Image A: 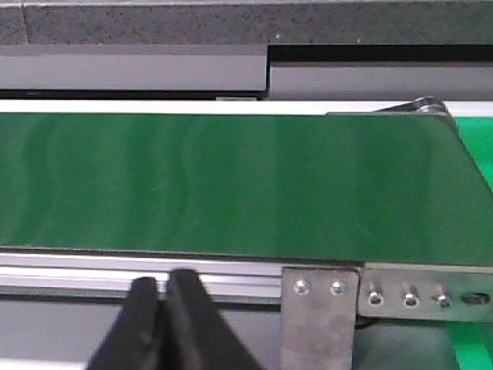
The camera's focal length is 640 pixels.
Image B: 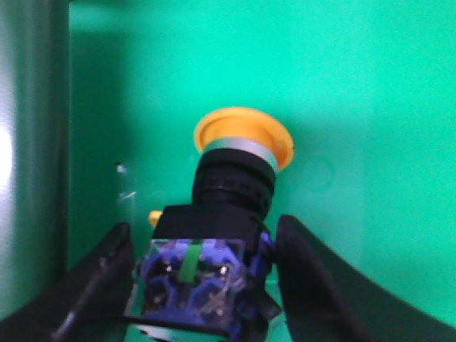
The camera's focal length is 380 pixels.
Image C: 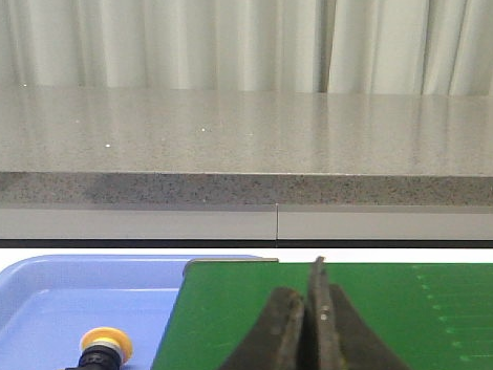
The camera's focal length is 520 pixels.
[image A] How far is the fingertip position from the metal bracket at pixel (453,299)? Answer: 196mm.
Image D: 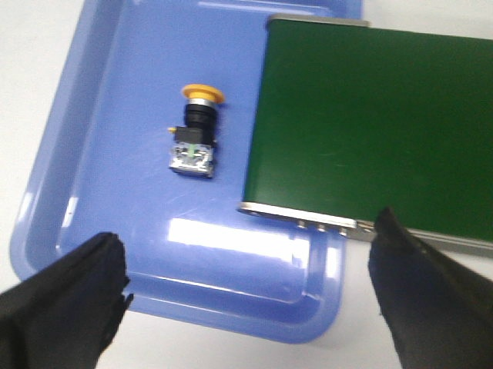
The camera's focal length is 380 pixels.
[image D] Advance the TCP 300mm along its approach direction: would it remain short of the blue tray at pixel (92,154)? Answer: No.
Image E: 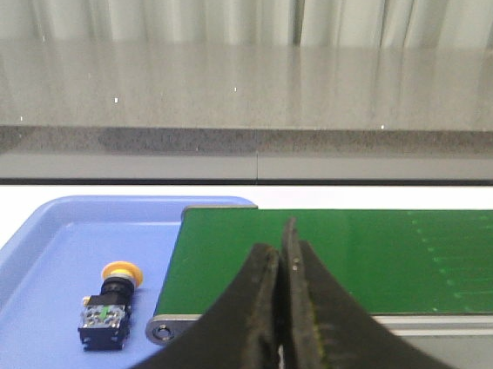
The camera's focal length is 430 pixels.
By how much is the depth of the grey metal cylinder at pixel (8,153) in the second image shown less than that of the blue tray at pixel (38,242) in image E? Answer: 372mm.
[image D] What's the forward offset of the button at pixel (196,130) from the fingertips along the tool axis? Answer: 211mm.
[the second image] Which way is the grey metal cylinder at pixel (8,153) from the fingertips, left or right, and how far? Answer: 53mm to the left.
